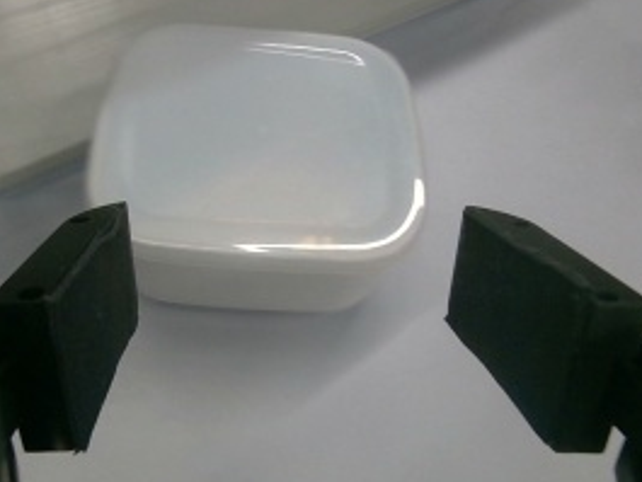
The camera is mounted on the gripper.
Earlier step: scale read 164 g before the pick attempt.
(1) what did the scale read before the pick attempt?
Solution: 164 g
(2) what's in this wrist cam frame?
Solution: A lidded container sits on a pale, plain surface, with two dark gripper fingers in the foreground.
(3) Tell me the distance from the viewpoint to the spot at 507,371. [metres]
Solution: Close to 0.096 meters.
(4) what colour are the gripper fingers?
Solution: They're black.
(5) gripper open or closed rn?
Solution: The gripper is open.
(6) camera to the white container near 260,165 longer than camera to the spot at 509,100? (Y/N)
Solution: N.
